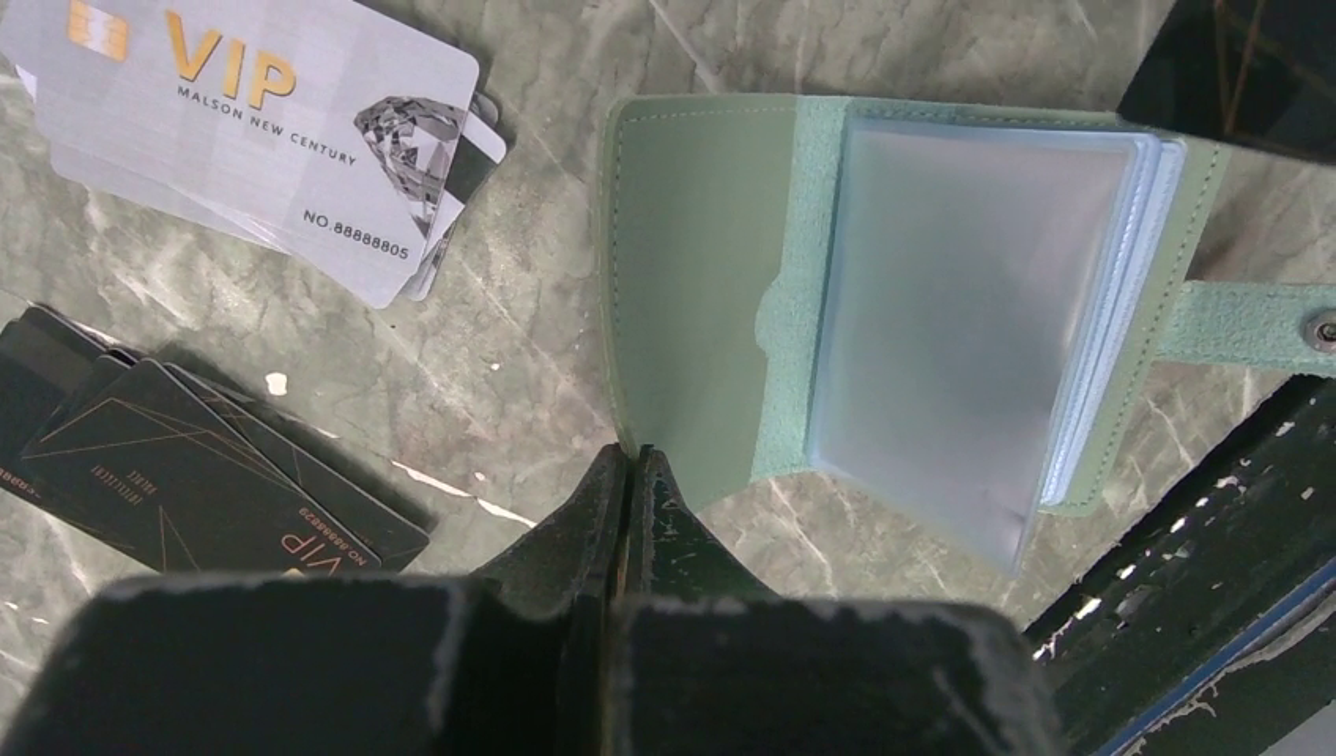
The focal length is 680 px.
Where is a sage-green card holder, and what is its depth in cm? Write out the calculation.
Pixel: (897, 295)
Edges: (950, 537), (977, 106)
Size in the image = √((977 - 950)² + (537 - 106)²) = 432 px
True size ≈ 10.1 cm
Depth = focal length · true size / size in the image = 680 · 10.1 / 432 = 15.9 cm
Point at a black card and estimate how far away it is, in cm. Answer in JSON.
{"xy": [145, 457], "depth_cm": 18.7}
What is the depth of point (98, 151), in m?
0.152
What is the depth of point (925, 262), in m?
0.154
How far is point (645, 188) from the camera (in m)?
0.130
